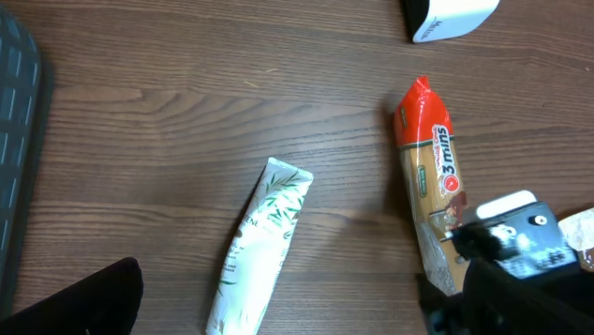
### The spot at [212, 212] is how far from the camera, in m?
Somewhere near 0.329 m.

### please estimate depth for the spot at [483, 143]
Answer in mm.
386 mm, roughly.

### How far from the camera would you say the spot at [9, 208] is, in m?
The spot at [9, 208] sits about 0.273 m away.

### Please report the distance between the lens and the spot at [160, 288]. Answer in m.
Approximately 0.316 m.

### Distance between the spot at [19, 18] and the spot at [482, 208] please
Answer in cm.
I get 45.9 cm.

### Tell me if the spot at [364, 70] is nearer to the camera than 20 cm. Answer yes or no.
No.

